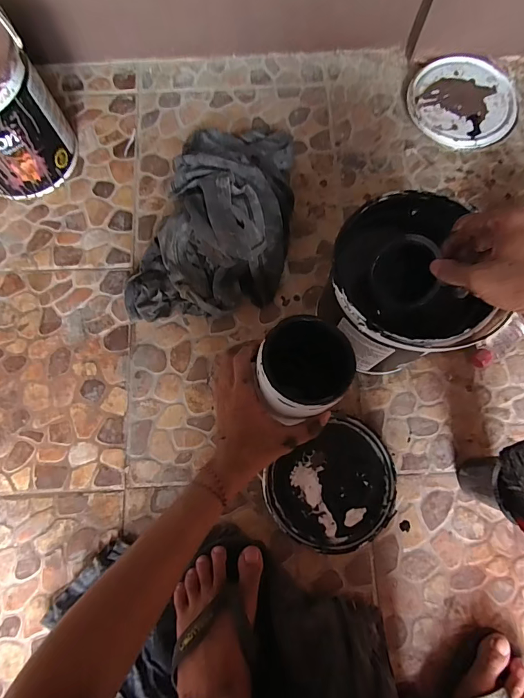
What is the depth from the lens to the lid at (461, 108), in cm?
67.1
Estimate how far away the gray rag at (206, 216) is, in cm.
57.8
